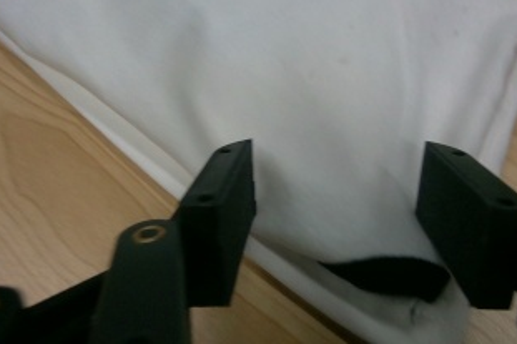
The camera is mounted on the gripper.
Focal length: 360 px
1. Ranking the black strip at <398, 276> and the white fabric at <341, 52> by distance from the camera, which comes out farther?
white fabric
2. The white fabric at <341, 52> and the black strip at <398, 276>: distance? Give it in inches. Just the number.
3.2
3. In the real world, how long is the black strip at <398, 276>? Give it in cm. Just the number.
3.1
